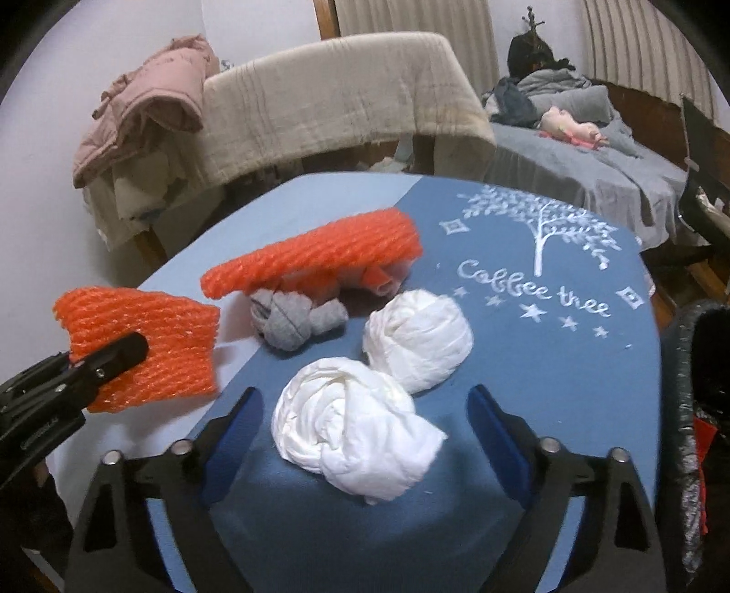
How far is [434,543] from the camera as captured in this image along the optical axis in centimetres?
8.8

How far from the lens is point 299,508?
0.353 feet

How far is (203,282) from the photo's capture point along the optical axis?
6.20 inches

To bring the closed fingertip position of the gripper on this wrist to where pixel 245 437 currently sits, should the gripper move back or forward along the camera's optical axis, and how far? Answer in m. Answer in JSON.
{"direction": "back", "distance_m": 0.038}

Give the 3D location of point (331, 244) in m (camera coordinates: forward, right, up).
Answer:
(0.161, -0.020, 0.039)

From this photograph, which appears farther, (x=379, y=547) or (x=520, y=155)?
(x=520, y=155)

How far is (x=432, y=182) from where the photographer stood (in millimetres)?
353

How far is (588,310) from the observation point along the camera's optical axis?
0.16m

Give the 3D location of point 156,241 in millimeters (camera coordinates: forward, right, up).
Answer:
(690, -663, 222)

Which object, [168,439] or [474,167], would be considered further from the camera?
[474,167]

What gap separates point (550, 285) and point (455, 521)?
18.0 centimetres

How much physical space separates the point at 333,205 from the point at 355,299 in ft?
0.63

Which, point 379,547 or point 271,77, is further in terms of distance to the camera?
point 271,77

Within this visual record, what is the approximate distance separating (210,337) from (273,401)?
0.182 ft

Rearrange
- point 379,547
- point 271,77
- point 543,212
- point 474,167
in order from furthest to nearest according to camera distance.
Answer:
1. point 474,167
2. point 271,77
3. point 543,212
4. point 379,547

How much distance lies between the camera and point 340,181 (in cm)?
41.9

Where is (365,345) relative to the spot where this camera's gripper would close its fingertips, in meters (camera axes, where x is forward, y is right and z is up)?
(0.022, -0.001, 0.018)

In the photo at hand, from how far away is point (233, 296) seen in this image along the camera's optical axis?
0.24 meters

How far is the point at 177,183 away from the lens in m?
0.51

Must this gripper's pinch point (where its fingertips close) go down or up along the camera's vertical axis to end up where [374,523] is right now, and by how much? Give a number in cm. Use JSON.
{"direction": "down", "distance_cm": 5.9}

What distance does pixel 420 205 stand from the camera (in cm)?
30.8

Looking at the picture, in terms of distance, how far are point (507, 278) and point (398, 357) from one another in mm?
124

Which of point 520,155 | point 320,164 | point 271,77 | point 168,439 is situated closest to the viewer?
point 168,439

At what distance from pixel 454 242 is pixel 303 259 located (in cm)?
15.0

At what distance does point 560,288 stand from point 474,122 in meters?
0.47

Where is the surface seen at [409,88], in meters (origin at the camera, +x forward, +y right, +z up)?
(0.465, 0.097, 0.487)

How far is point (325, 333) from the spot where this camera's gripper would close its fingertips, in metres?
0.07
